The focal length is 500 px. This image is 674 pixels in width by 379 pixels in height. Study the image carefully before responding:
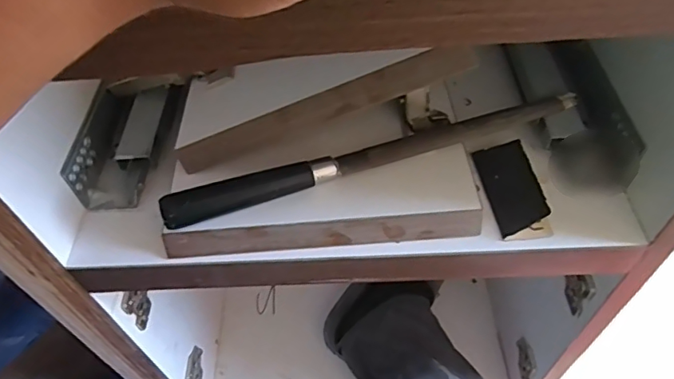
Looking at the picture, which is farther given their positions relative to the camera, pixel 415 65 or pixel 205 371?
pixel 205 371

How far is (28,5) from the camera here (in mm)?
148

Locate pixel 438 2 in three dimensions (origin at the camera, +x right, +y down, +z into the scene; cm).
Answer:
(4.1, -7.6, 20.5)

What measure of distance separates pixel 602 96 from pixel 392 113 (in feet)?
0.557

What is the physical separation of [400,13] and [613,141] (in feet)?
0.862

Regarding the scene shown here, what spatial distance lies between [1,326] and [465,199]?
813mm

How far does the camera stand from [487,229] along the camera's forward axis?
1.210ft

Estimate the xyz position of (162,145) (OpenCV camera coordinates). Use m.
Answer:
(-0.147, -0.037, 0.420)

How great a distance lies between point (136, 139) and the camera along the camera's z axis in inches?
16.03

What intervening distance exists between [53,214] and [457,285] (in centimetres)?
61.4

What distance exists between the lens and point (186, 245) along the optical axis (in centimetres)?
36.3

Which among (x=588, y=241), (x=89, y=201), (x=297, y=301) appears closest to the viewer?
(x=588, y=241)

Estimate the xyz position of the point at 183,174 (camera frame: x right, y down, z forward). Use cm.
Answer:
(-12.2, -1.2, 39.5)

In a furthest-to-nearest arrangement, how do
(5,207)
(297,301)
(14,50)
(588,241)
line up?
(297,301), (588,241), (5,207), (14,50)

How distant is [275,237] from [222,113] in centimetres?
11.3

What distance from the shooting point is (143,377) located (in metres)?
0.553

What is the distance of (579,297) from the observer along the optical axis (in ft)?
1.515

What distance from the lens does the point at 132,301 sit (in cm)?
46.3

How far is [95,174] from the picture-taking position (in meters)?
0.411

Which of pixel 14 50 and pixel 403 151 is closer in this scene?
pixel 14 50

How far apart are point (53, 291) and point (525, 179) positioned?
1.240 ft

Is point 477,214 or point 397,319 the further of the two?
point 397,319

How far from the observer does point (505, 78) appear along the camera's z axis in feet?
1.536
